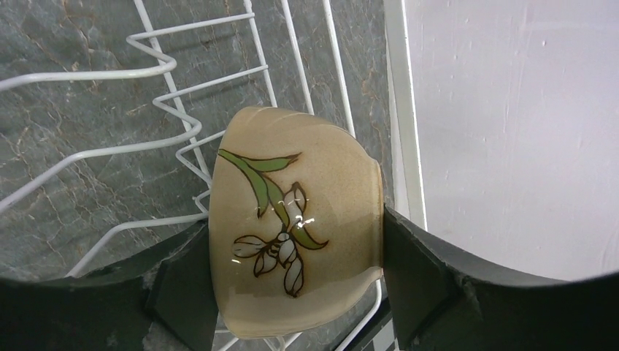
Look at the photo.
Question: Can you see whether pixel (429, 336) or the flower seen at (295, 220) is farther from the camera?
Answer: flower seen at (295, 220)

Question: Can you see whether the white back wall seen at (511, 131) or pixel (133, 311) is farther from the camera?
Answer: white back wall seen at (511, 131)

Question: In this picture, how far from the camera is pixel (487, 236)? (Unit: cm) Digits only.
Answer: 33

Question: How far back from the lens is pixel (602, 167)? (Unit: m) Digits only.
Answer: 0.24

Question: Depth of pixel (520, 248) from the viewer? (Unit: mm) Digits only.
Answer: 304

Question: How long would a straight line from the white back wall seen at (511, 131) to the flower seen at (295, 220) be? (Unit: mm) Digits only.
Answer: 255

